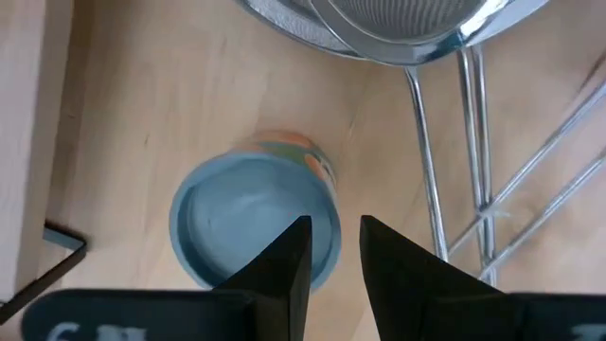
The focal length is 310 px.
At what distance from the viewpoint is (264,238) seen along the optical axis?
4.70 inches

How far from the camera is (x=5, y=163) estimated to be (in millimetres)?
122

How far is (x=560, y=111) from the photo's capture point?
15.0 cm

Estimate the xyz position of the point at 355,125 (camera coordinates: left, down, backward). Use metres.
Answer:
(-0.025, -0.024, -0.156)

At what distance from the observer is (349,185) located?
16.4 cm

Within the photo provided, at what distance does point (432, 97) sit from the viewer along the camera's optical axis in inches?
5.95

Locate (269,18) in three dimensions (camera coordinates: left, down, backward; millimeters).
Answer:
(15, -63, -123)

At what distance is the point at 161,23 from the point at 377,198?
14.0 cm

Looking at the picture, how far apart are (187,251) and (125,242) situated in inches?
3.48

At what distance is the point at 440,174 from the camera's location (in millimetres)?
160

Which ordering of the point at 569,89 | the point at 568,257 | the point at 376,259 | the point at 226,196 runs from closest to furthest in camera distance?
the point at 376,259
the point at 226,196
the point at 569,89
the point at 568,257

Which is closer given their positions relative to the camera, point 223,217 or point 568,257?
point 223,217

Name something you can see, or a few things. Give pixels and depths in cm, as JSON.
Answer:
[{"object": "strainer handles", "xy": [473, 189], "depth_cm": 16.3}, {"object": "short blue-topped can", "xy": [256, 233], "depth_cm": 11.9}]

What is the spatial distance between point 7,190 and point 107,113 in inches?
2.17

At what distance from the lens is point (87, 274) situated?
0.607 feet

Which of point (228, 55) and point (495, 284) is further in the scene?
point (495, 284)

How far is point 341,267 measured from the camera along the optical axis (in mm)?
177

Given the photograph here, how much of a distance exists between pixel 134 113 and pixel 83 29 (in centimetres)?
4.5
